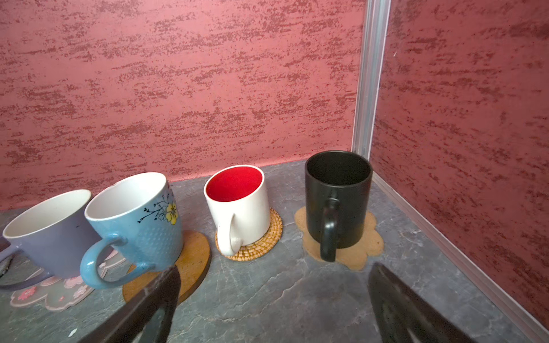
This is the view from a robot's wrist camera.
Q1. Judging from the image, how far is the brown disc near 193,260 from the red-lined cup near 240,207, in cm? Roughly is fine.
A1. 10 centimetres

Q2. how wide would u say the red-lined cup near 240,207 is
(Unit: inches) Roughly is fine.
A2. 3 inches

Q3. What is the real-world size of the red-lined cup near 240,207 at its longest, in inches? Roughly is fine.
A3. 4 inches

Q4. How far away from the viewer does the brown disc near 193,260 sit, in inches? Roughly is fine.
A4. 10 inches

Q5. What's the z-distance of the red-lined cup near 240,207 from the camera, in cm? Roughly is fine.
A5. 24 centimetres

